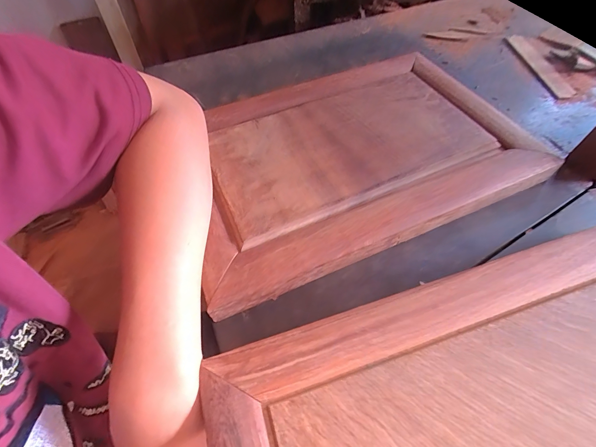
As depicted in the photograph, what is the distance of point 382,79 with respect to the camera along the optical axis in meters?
0.397

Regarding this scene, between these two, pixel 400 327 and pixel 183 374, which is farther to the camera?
pixel 400 327

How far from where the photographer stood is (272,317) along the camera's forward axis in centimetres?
25.4

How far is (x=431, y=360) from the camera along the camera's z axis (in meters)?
0.207

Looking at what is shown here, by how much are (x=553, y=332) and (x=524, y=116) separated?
1.020 ft

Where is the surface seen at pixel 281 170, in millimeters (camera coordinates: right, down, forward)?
(-17, -53, 301)

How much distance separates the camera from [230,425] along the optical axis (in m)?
0.186

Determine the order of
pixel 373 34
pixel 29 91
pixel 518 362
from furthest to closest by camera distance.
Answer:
pixel 373 34 → pixel 518 362 → pixel 29 91

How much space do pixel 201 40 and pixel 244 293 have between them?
1247 mm

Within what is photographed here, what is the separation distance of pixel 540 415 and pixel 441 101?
1.067 ft

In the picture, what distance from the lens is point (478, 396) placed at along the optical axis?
195 millimetres

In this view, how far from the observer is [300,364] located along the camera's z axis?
203mm

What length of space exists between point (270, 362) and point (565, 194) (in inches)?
13.81

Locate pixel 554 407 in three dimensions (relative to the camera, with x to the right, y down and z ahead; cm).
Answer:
(16.1, 11.6, 19.1)

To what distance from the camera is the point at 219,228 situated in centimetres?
26.9

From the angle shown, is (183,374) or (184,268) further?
(184,268)

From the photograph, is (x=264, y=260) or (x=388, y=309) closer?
(x=388, y=309)

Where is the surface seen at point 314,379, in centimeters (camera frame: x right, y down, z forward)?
(1.1, 10.3, 20.0)

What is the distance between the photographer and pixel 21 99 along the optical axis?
0.174m

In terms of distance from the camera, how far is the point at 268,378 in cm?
20.0

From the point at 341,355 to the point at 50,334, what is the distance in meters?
0.208

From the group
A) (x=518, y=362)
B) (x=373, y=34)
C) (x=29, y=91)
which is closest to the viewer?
(x=29, y=91)

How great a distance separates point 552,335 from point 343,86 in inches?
13.00
